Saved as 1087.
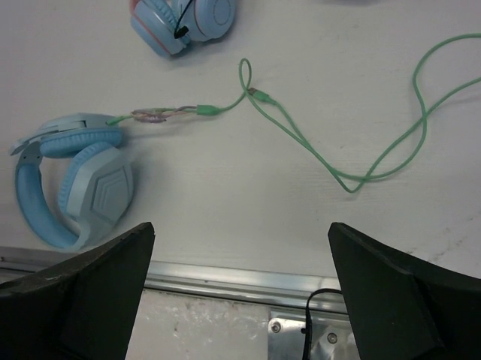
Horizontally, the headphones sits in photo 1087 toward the left.
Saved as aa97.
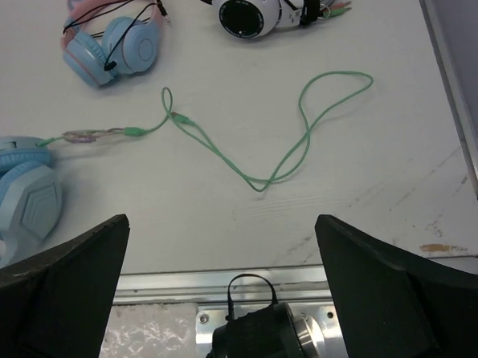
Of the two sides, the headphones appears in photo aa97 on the left.
